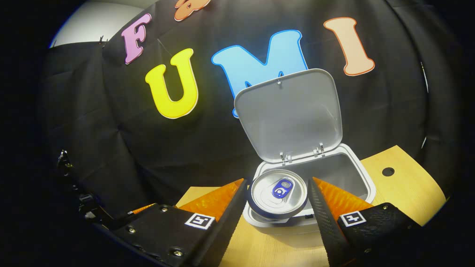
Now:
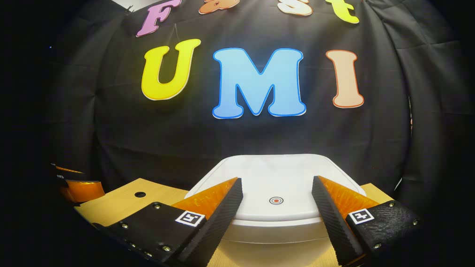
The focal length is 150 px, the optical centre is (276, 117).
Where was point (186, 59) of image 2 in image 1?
[187, 71]
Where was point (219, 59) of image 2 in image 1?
[219, 62]
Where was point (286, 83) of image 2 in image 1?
[293, 66]
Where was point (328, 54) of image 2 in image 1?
[326, 24]
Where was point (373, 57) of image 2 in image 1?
[372, 18]
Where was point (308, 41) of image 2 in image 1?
[301, 17]
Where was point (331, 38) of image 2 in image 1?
[324, 8]
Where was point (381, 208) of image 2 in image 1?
[374, 211]
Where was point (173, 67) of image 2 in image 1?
[178, 82]
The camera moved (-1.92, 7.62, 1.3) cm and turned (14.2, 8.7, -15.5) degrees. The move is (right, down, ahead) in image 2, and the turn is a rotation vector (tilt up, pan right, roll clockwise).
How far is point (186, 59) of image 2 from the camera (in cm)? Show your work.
Same point in image 1: (187, 71)
Lens distortion: too large to triangulate
Estimated depth ≈ 47.3 cm
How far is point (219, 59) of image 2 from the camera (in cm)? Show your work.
Same point in image 1: (219, 62)
Lens distortion: too large to triangulate
Estimated depth ≈ 49.1 cm
